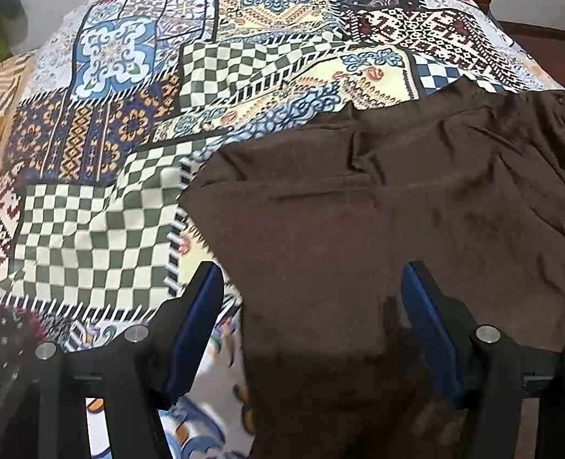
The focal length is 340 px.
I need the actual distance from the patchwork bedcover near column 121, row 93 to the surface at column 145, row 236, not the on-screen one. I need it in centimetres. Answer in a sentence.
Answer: The vector from the patchwork bedcover near column 121, row 93 to the surface at column 145, row 236 has a length of 24.5 centimetres.
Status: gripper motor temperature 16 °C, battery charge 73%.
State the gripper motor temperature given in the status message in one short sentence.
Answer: The gripper motor temperature is 16 °C.
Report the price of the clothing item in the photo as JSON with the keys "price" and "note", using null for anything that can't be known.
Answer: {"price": null, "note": "The price can't be told from the photo."}
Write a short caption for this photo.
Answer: Brown garment on a patterned patchwork cover
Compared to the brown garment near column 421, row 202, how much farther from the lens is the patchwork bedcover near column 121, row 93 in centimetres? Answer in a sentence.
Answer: Taking the brown garment near column 421, row 202 as the reference, the patchwork bedcover near column 121, row 93 is farther away by 17.9 centimetres.
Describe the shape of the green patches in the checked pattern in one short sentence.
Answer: The green patches are roughly square.
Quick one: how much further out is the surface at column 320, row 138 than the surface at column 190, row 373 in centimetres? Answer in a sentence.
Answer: Relative to the surface at column 190, row 373, the surface at column 320, row 138 is further back by 12.9 centimetres.
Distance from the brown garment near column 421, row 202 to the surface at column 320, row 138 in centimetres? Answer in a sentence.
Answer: distance from the surface at column 320, row 138 to the brown garment near column 421, row 202 is roughly 7.7 centimetres
